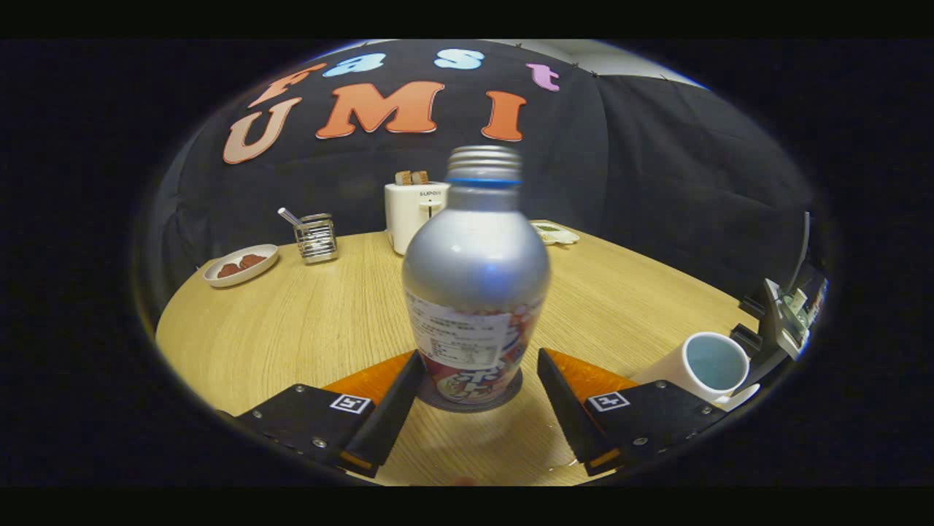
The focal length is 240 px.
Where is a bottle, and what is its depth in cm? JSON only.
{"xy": [475, 292], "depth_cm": 8.5}
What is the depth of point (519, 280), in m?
0.087
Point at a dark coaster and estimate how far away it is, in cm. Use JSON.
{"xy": [511, 394], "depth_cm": 15.9}
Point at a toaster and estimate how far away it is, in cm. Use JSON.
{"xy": [411, 211], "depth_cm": 37.1}
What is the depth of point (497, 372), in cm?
11.7
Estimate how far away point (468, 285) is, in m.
0.085
